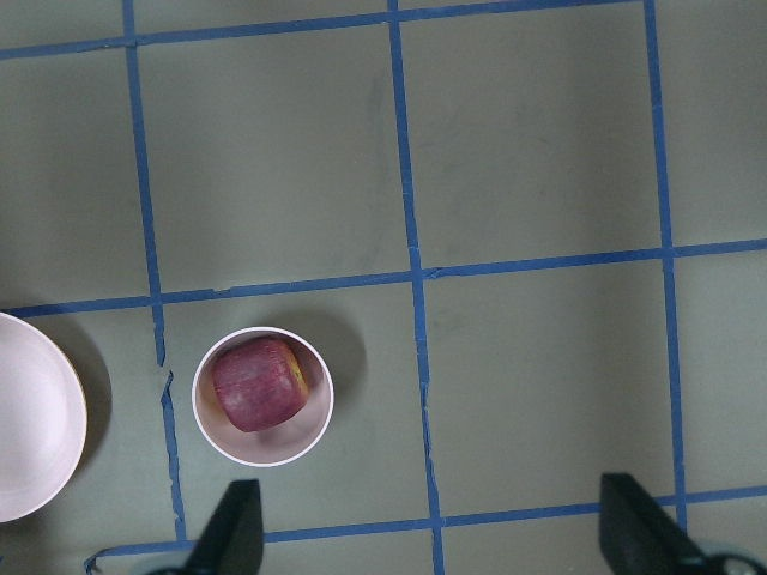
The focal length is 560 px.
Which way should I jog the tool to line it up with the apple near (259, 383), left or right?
My answer: left.

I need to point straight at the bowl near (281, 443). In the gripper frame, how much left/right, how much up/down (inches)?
The gripper should go 4.3 inches to the left and 4.5 inches down.

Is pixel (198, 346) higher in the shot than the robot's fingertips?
Yes.

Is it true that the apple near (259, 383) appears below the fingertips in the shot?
No.

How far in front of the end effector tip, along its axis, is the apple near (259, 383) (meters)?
Close to 0.305 meters.

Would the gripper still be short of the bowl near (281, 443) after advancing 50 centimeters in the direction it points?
No

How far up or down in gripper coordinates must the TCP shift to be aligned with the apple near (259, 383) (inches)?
Move 2.1 inches down.

